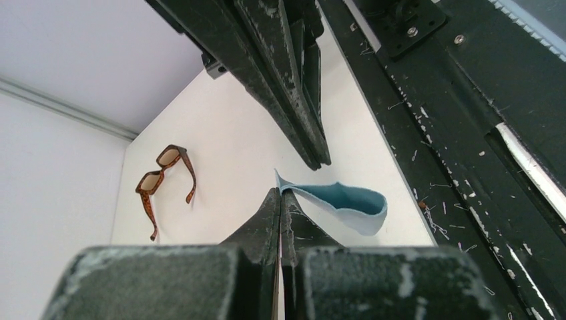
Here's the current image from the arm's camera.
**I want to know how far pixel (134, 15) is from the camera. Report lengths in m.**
About 0.623 m.

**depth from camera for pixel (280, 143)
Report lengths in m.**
About 0.430 m.

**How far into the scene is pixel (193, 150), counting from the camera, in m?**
About 0.597 m.

